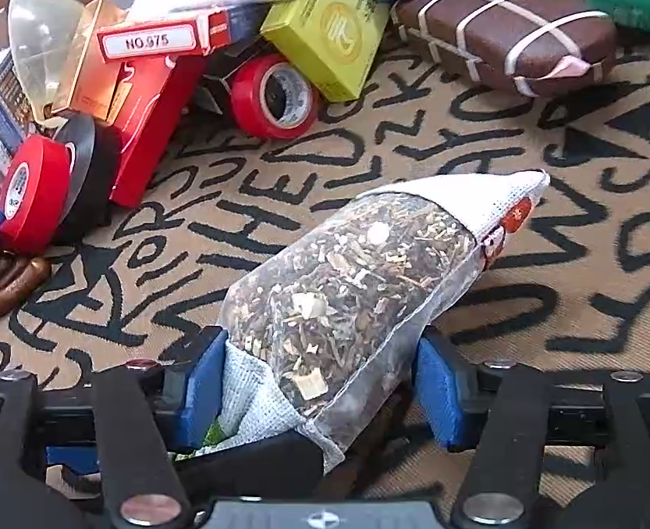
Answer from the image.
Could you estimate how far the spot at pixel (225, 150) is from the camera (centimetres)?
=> 33.7
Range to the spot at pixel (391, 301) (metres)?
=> 0.136
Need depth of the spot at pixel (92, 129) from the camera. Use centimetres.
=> 31.3
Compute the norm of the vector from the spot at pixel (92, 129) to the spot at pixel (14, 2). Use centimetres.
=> 13.0
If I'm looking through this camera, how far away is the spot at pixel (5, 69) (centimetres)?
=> 35.6
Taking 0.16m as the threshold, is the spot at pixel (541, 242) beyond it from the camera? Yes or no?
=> Yes
